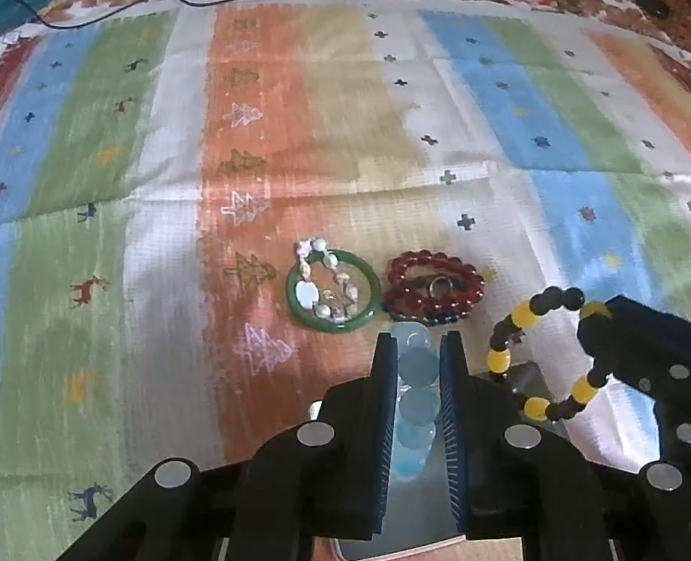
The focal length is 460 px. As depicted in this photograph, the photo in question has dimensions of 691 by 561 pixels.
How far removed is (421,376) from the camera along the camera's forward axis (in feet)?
0.44

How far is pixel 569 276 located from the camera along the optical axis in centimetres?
37.6

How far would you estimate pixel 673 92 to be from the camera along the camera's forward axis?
0.62 meters

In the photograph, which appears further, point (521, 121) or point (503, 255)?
point (521, 121)

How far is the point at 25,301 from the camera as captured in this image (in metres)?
0.32

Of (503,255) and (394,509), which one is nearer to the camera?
(394,509)

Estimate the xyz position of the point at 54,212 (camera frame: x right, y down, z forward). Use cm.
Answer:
(-27.3, -5.4, 36.3)

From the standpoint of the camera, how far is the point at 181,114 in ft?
1.47

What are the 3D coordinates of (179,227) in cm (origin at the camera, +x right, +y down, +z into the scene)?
(-14.0, -4.1, 36.7)

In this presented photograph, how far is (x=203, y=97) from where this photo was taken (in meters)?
0.47

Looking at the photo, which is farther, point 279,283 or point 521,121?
point 521,121

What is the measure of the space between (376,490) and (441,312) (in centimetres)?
28.2

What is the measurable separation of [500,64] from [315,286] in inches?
17.42

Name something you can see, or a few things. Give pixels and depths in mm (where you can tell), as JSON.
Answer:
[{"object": "pale blue bead bracelet", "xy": [421, 402]}, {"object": "striped cloth", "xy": [258, 115], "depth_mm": 457}, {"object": "shiny metal tray", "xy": [401, 535], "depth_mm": 255}, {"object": "red bead bracelet", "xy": [435, 280]}]

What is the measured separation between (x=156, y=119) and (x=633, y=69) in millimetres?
764

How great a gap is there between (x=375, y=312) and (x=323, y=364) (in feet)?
0.19

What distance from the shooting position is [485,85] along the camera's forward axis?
52.9 centimetres

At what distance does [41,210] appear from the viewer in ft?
1.19
